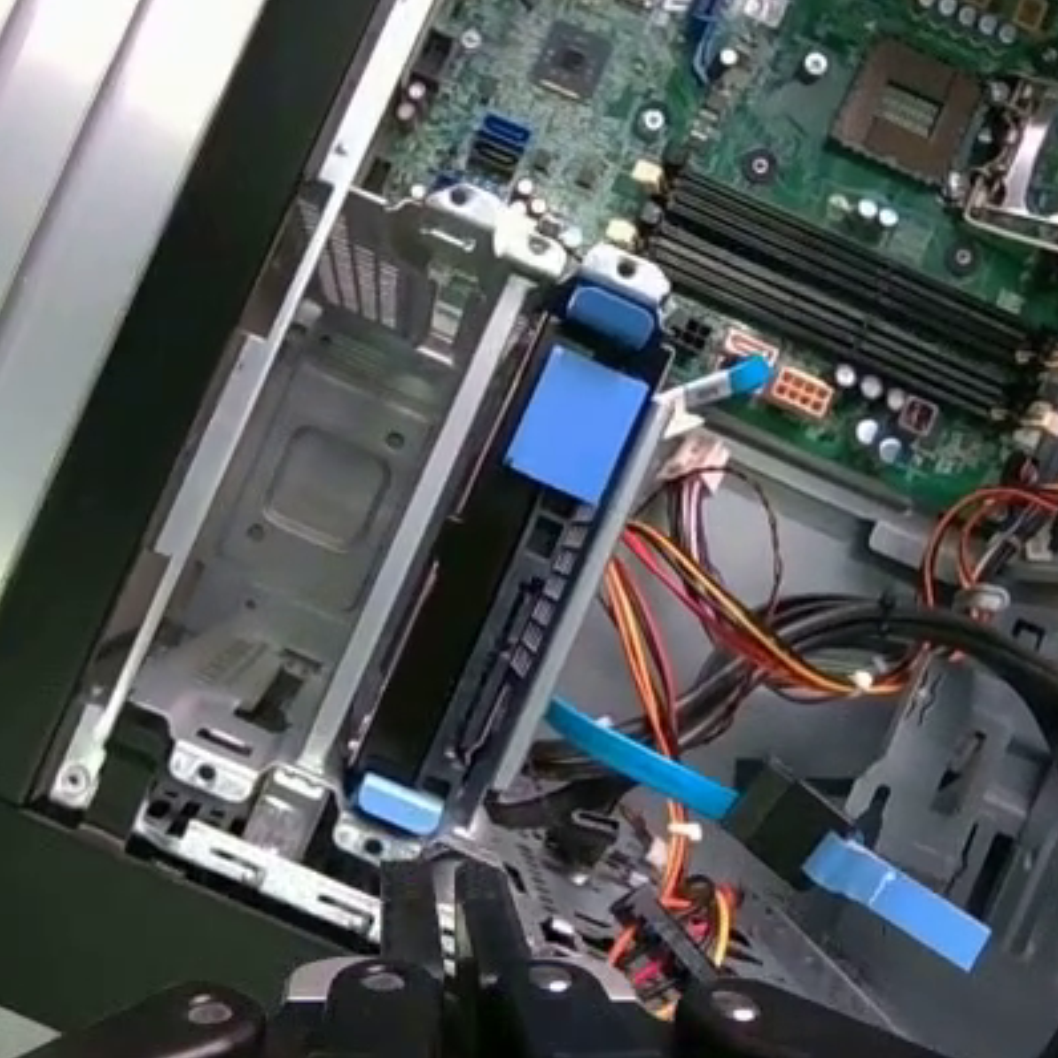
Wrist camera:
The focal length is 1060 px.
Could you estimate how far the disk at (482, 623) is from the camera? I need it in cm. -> ~21.1cm
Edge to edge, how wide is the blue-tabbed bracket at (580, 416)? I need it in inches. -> ~0.8in
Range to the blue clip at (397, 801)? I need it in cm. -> ~20.2cm
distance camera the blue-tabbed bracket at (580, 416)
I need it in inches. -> ~8.2in
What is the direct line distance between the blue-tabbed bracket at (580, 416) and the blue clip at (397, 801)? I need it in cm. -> ~8.3cm
